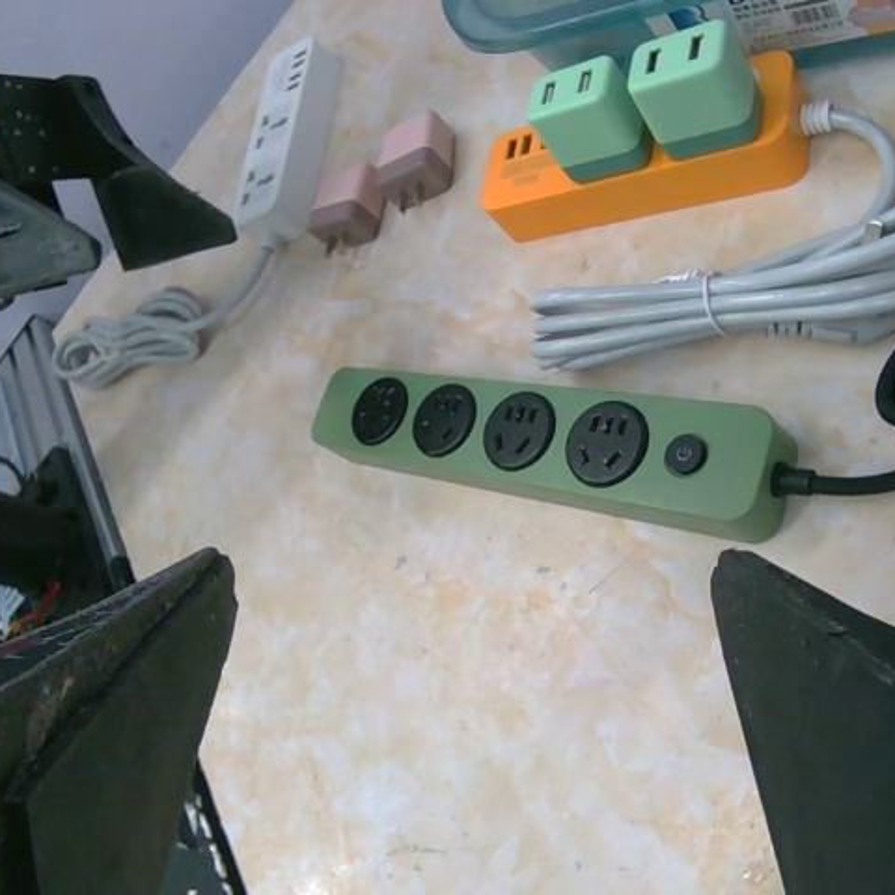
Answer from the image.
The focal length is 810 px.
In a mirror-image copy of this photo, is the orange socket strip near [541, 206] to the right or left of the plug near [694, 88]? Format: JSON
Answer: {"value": "right"}
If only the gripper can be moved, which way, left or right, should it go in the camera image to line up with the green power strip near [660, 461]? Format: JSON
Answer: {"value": "right"}
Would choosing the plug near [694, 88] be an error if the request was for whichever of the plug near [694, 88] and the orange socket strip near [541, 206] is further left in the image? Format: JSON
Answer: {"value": "yes"}
